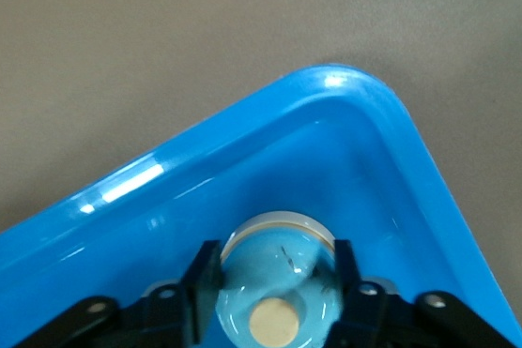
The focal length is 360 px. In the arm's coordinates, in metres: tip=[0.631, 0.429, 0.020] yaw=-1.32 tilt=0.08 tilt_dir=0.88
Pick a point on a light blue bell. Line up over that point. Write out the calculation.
Light blue bell: at (279, 288)
Going straight down, the gripper lands at: (275, 257)
Offset right in the image ≈ 0.003 m
Offset up in the image ≈ -0.005 m
Image right, in the arm's axes = (cos(yaw), sin(yaw)) = (cos(-1.32), sin(-1.32)) = (0.248, -0.969)
Image up, in the arm's axes = (-sin(yaw), cos(yaw)) = (0.969, 0.248)
Move = offset right × image right + offset up × image up = 0.003 × (0.248, -0.969) + (-0.005) × (0.969, 0.248) = (-0.004, -0.004) m
Goal = tip + move = (0.631, 0.429) + (-0.004, -0.004) = (0.627, 0.425) m
Length of the move = √((-0.004)² + (-0.004)²) = 0.006 m
Lined up before the move (within 0.02 m)? 0.006 < 0.02, so yes
